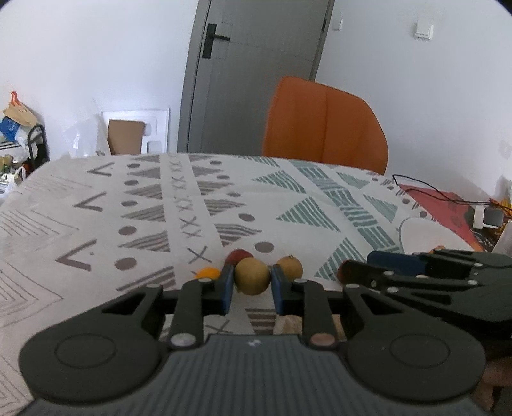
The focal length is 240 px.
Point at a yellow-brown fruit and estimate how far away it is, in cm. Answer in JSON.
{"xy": [251, 272], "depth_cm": 14.1}
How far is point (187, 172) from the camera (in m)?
0.318
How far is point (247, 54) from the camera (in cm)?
125.8
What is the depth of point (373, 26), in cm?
87.8
